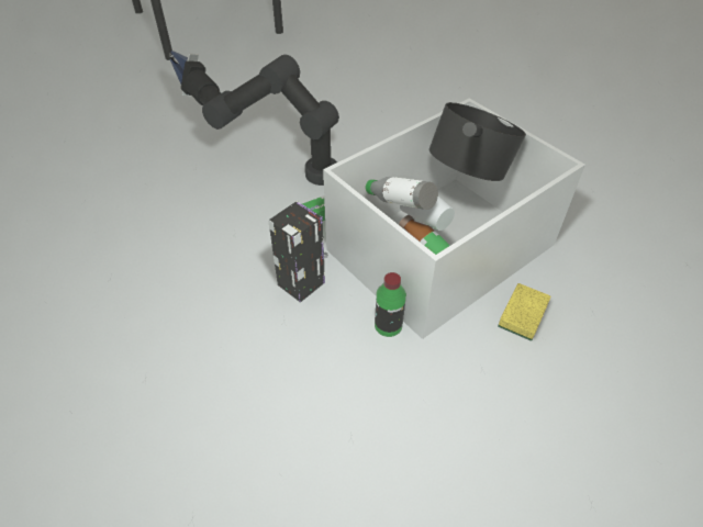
Which object, the surface at <627, 12> or the bottle seen at <390, 305>, has more distance to the camera?

surface at <627, 12>

Does the gap between the lens and the pot seen at <479, 150> exceed 200 cm? Write 1 for yes and 0 for no.

0

I want the one farther from the camera, the surface at <454, 295> or the surface at <613, 86>.

surface at <613, 86>

Say how far the bottle seen at <390, 305> is from the pot seen at <479, 150>. (Unit: cm)

34.0

Is the sponge seen at <524, 311> nearer than 60 cm to the camera or not? Write 1 for yes and 0 for no.

0

what depth is the surface at <390, 295> at
(Unit: cm)

99.0

